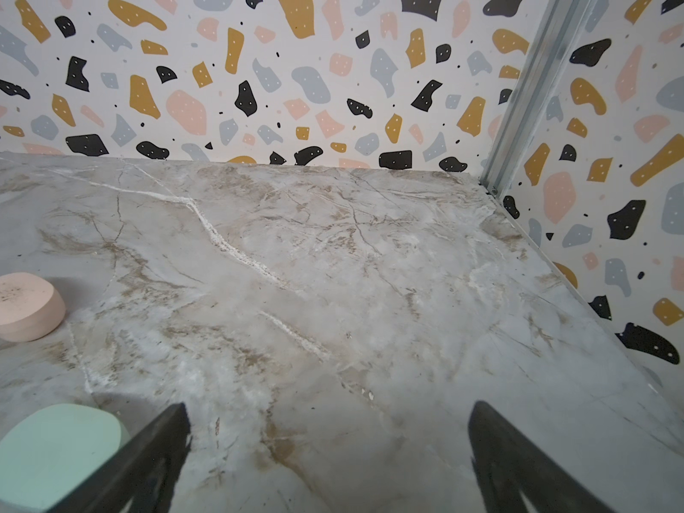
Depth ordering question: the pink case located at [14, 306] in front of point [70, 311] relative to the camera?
Yep.
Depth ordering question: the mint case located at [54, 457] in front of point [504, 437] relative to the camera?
Nope.
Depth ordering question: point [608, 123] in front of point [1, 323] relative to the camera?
Nope.
